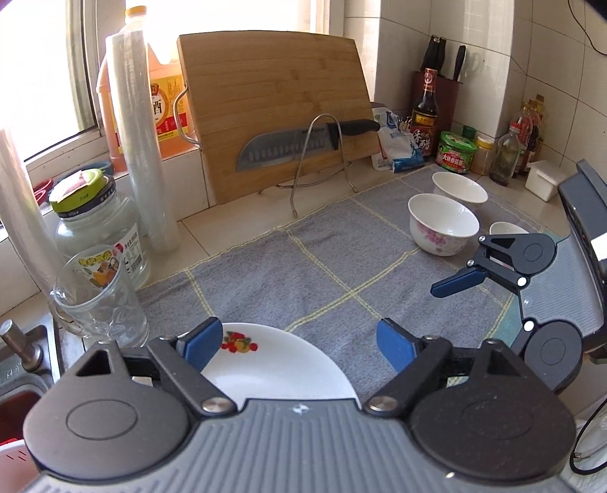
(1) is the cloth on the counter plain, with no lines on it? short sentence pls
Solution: No, it has yellowish lines crossing it.
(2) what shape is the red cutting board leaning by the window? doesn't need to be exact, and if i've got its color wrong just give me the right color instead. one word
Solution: Brown
(3) Please report the distance between the lens and the knife located at (300, 146). Report lengths in meters. Return JSON.
Solution: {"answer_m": 0.408}
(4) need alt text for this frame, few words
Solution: Robot gripper over a kitchen counter with dishes
(5) Camera-to-pixel (126, 137) range (meters)? Return JSON.
Solution: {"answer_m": 0.257}
